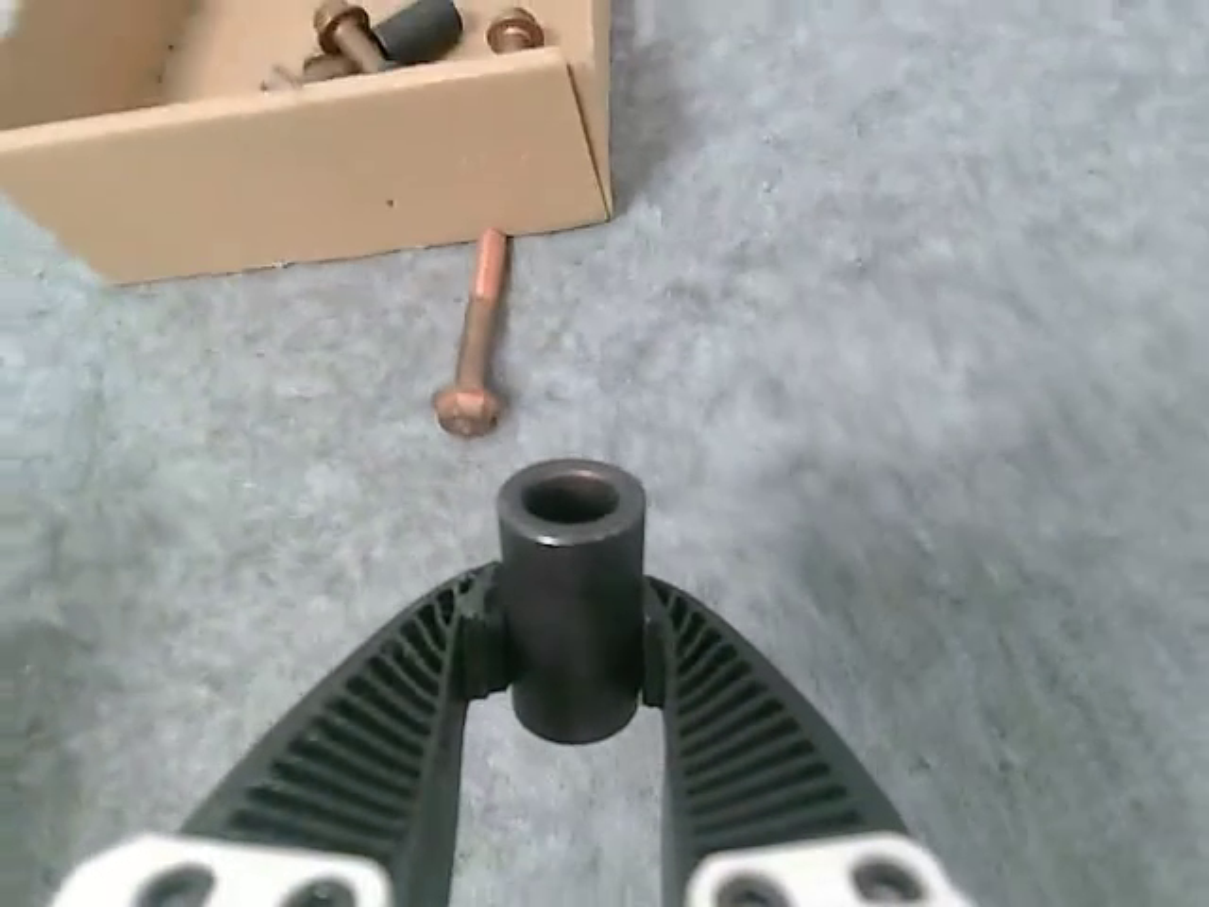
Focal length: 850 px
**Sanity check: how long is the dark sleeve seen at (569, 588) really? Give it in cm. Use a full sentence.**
The span of the dark sleeve seen at (569, 588) along its longest direction is 4.2 cm.

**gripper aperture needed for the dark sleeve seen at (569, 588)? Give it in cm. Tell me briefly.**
The dark sleeve seen at (569, 588) is roughly 2.0 cm across.

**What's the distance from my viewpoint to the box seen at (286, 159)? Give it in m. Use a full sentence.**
The camera is separated from the box seen at (286, 159) by 0.255 m.

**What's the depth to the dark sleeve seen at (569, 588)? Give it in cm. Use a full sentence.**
In camera coordinates, the dark sleeve seen at (569, 588) has a depth of 11.3 cm.

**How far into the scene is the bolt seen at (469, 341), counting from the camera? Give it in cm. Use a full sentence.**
From where the picture was taken, the bolt seen at (469, 341) is about 26.2 cm away.

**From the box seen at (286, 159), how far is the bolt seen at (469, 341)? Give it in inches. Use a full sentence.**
The real-world distance between the box seen at (286, 159) and the bolt seen at (469, 341) is approximately 3.0 in.

